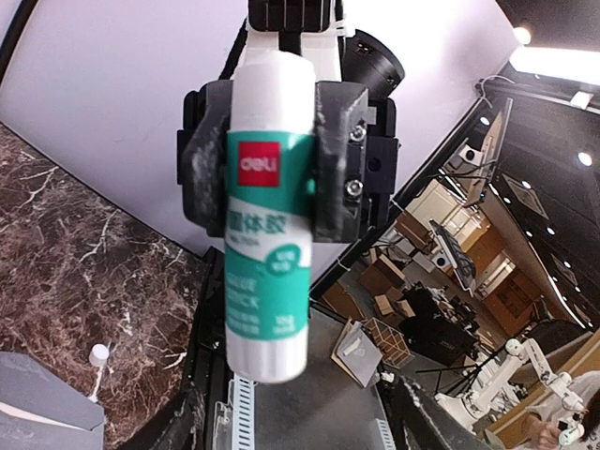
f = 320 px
Looking at the spot at pixel (470,232) and the spot at pixel (159,237), the one further back is the spot at pixel (470,232).
Looking at the spot at pixel (504,252) and the spot at pixel (49,182), the one further back is the spot at pixel (504,252).
Looking at the spot at pixel (519,253) and the spot at pixel (97,308), the one further back is the spot at pixel (519,253).
From the spot at pixel (97,308) to the spot at pixel (519,253) it is 595 cm.
Going straight from the spot at pixel (159,237) to the spot at pixel (135,36) covers 44 cm.
From where the picture was taken, the spot at pixel (135,36) is about 54 cm away.
